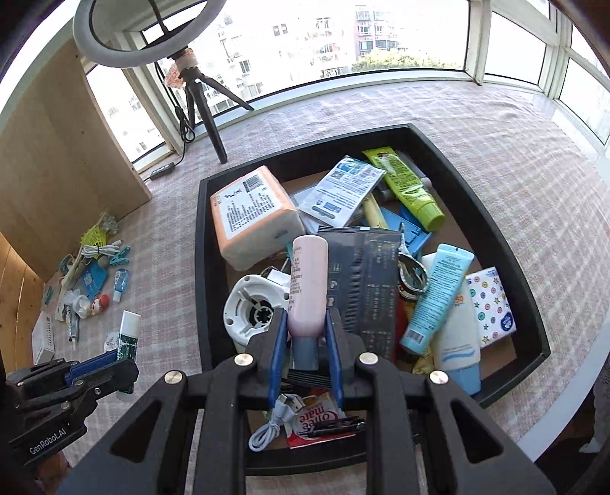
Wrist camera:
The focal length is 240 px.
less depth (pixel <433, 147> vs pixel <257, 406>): Pixel <257, 406>.
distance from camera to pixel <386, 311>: 16.2 centimeters.
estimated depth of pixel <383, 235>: 20.0 centimeters.
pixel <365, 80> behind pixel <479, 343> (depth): 28.6 centimeters.
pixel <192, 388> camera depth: 6.5 centimeters.
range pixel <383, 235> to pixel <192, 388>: 18.5 centimeters.
